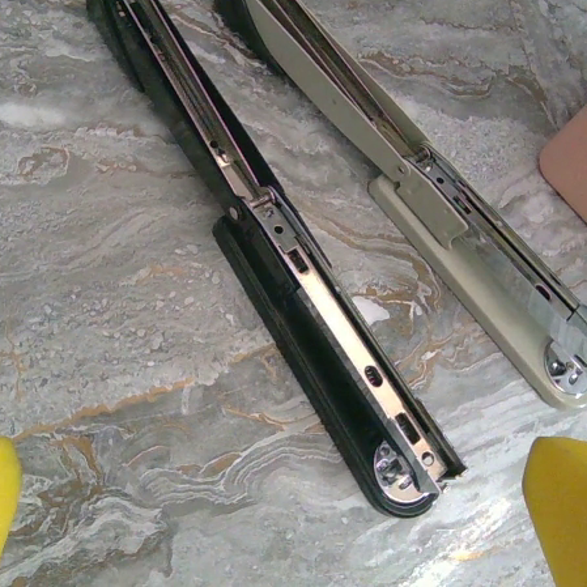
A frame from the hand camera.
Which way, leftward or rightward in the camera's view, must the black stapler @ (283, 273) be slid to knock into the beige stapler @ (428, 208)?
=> Rightward
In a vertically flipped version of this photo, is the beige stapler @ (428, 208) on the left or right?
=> Right
